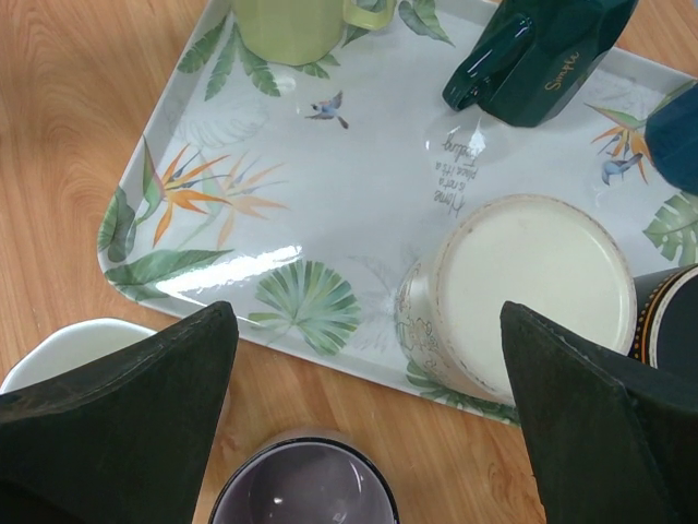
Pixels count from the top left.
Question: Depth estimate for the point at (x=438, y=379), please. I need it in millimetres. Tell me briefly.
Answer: The point at (x=438, y=379) sits 266 millimetres from the camera.

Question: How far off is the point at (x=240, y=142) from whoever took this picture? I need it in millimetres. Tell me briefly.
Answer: In this image, the depth of the point at (x=240, y=142) is roughly 339 millimetres.

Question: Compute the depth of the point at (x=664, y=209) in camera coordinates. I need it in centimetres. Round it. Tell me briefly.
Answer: The depth of the point at (x=664, y=209) is 35 centimetres.

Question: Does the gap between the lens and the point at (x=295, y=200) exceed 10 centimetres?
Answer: yep

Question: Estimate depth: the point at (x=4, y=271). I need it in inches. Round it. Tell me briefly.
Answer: The range from the camera to the point at (x=4, y=271) is 12 inches.

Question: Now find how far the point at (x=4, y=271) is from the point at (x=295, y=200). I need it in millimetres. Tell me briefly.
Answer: The distance from the point at (x=295, y=200) to the point at (x=4, y=271) is 193 millimetres.

